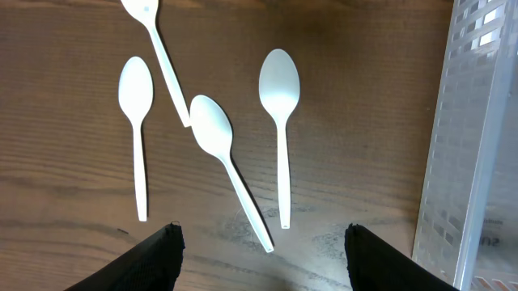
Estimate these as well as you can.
the white plastic spoon at (x=135, y=82) less than 50 centimetres from the end effector fingertips
Yes or no?
yes
from the fingertips, is the white basket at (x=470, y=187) under 8.5 centimetres away
Yes or no?
no
Does the utensil at (x=279, y=83) sit on the left-hand side of the gripper in this picture? Yes or no?
no
In the robot's wrist image, does the tool tip move up or down to aim at the utensil at (x=279, y=83)?
up
How far must the jaws travel forward to reach the level of the utensil at (x=279, y=83)? In centimeters, please. Digits only.
17.1
